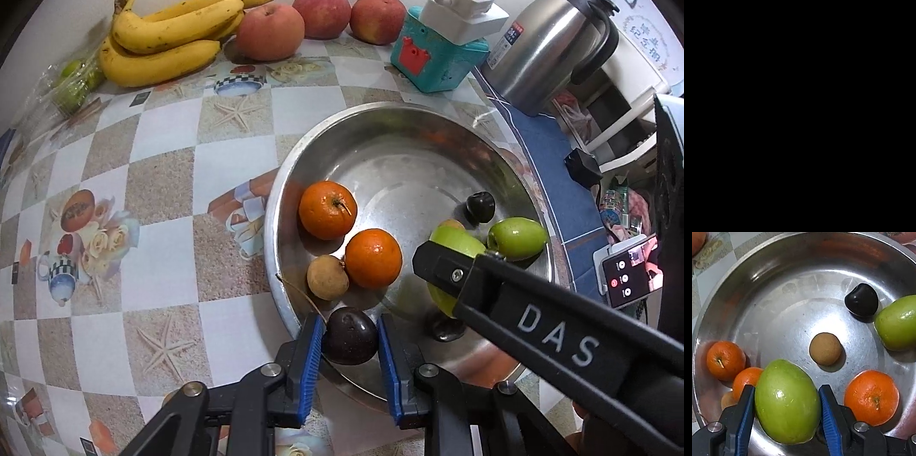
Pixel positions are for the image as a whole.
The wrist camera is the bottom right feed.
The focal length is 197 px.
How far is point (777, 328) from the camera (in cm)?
18.1
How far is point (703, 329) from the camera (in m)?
0.180
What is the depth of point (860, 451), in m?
0.065
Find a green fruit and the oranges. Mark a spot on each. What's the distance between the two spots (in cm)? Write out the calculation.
Green fruit: at (787, 401), depth ~ 9.5 cm
Oranges: at (871, 397), depth ~ 11.1 cm
Gap across the image ~ 5.3 cm
Depth gap = 11.1 - 9.5 = 1.6 cm
Straight-line distance = sqrt(gap across the image**2 + depth gap**2) = sqrt(5.3**2 + 1.6**2) = 5.5 cm
